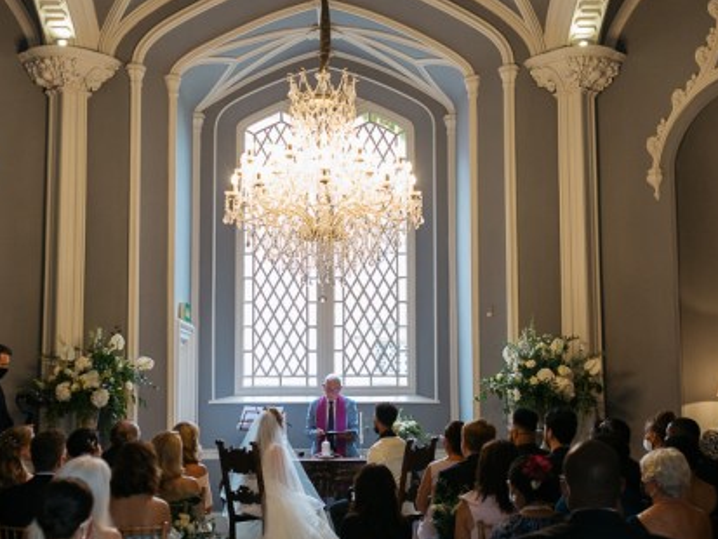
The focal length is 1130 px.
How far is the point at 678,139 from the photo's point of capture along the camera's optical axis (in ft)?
32.0

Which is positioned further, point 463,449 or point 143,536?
point 463,449

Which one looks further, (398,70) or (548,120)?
(398,70)

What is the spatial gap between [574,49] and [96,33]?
434 centimetres

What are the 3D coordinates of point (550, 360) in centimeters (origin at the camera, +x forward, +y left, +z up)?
(973, -164, -78)

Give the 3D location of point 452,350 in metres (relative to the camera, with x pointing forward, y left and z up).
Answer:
(13.65, -1.13, -0.98)

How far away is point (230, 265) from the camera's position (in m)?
14.0

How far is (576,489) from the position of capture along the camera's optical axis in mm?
3309

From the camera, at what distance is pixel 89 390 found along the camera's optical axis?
31.2ft

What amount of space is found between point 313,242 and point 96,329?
83.5 inches

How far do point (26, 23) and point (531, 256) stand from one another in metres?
5.04

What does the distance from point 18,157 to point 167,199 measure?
1658mm

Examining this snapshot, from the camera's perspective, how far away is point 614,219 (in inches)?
399

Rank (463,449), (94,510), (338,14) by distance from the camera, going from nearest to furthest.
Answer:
(94,510), (463,449), (338,14)

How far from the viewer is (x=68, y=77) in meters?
10.1

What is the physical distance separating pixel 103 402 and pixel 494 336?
146 inches

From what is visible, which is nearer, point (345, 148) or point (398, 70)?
point (345, 148)

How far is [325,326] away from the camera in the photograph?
46.4ft

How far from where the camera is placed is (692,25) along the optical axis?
962 cm

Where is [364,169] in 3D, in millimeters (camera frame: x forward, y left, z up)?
(10202, -47, 902)

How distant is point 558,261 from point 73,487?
7450 millimetres

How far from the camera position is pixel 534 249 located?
34.1 feet

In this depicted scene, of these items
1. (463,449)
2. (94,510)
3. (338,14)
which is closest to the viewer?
(94,510)
